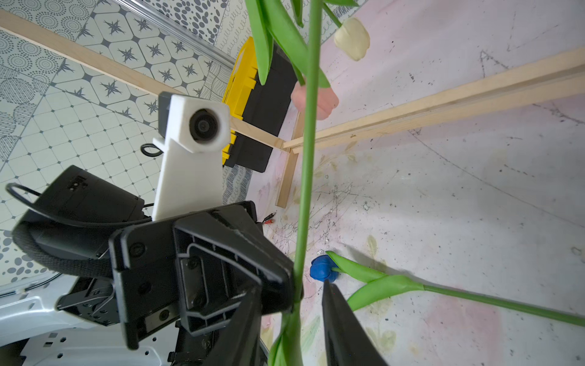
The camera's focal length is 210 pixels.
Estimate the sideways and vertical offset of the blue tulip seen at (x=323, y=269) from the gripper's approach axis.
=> Right: 4.6 centimetres, down: 14.9 centimetres
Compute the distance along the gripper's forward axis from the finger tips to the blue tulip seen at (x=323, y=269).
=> Around 14.4 centimetres
